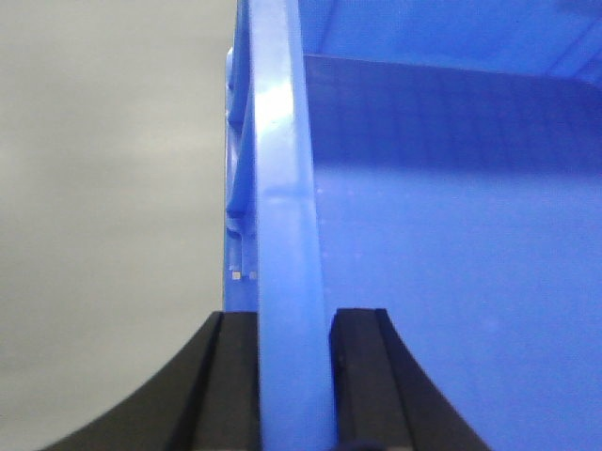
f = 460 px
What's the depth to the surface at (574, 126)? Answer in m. 0.372 meters
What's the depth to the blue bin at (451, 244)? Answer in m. 0.300 meters
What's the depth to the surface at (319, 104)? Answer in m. 0.330 meters
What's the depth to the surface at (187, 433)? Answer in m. 0.071 meters
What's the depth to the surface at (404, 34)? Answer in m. 0.341 meters
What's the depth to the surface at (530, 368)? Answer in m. 0.270 meters
